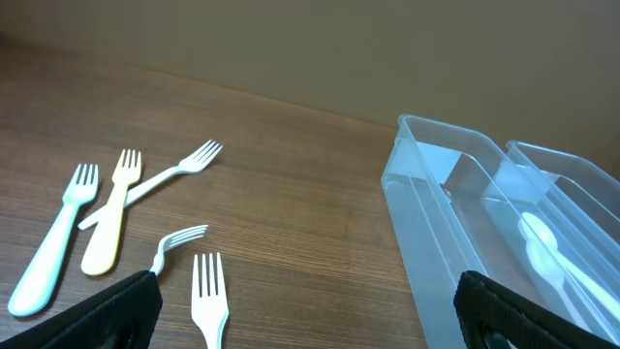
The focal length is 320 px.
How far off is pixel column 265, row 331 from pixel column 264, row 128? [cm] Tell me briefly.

It's about 32.4 cm.

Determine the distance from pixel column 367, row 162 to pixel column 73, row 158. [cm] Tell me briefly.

About 37.9 cm.

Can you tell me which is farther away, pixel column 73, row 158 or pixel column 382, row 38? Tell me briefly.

Pixel column 382, row 38 is farther.

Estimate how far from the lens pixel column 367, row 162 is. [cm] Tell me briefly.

The depth is 48.9 cm.

